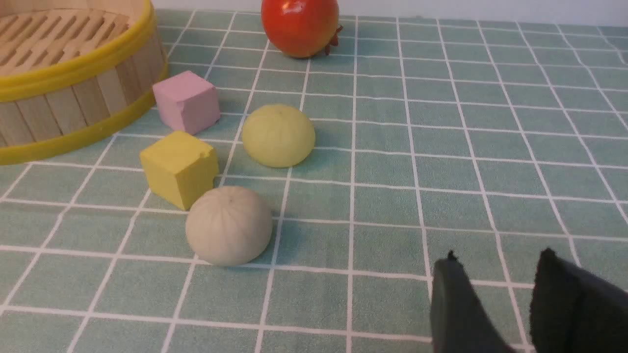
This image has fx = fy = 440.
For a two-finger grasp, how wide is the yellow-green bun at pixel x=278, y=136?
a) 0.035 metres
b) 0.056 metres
b
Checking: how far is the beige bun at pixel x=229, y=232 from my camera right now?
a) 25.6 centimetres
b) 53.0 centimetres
a
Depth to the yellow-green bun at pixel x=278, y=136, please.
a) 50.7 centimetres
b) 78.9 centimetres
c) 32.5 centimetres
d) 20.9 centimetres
c
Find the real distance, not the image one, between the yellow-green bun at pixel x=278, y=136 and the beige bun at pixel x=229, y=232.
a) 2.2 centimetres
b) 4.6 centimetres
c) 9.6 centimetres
c
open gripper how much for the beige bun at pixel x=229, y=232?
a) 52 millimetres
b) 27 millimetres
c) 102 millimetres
a
